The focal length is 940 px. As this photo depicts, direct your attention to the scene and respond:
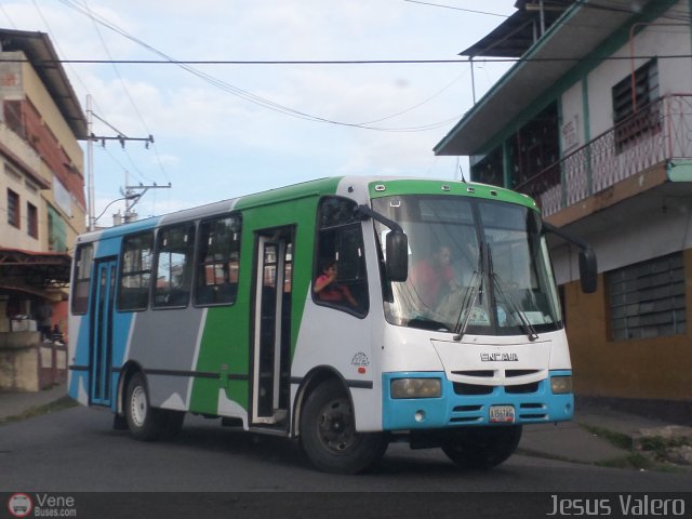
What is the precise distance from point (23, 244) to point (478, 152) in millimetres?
14404

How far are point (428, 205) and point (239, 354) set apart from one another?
2917 millimetres

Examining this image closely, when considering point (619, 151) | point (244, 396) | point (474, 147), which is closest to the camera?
point (244, 396)

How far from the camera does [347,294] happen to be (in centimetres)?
889

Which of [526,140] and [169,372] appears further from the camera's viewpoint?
[526,140]

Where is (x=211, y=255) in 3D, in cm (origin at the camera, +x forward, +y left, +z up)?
(1130, 161, 5)

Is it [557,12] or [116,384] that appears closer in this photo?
[116,384]

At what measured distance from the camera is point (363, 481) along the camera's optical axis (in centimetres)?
841

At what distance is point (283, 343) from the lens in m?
9.97

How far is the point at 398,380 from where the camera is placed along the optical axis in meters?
8.16

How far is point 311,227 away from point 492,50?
14.5 meters

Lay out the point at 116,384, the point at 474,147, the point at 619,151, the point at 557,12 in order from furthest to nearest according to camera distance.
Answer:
the point at 474,147, the point at 557,12, the point at 619,151, the point at 116,384

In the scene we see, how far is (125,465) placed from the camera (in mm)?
9969

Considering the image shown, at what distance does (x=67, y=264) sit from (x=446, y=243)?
1615cm

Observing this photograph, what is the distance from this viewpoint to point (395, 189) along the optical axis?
8867mm

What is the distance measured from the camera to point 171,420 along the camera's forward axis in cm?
1268

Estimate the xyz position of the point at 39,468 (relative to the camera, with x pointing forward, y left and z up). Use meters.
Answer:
(9.80, 3.18, -2.17)

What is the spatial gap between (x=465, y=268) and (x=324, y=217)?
61.3 inches

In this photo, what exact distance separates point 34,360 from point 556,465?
52.2ft

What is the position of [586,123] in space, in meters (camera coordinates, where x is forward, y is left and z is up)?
(18.42, -4.70, 2.65)

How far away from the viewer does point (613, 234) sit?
1714 cm

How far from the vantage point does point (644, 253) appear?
1584cm

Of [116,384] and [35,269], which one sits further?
[35,269]
